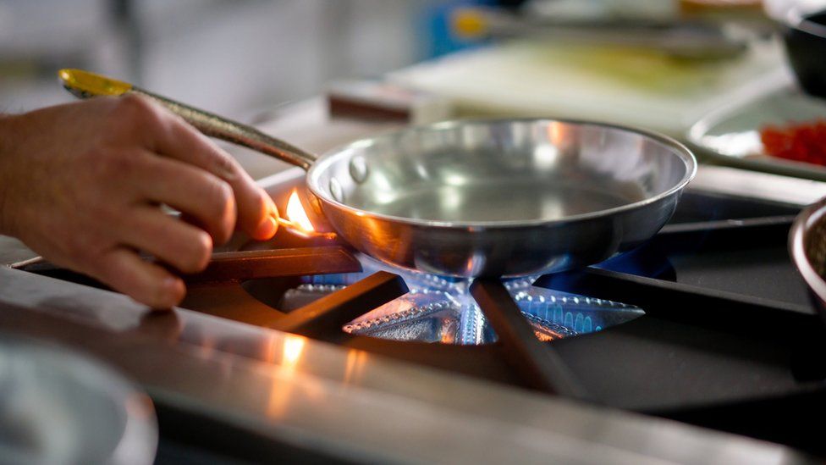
proximity winner the frying pan at (476,186) vs the white cutting board: frying pan
the gas burner longest dimension (m): 0.175
distance between the white cutting board at (599,81) and the frying pan at (476,186) (m): 0.474
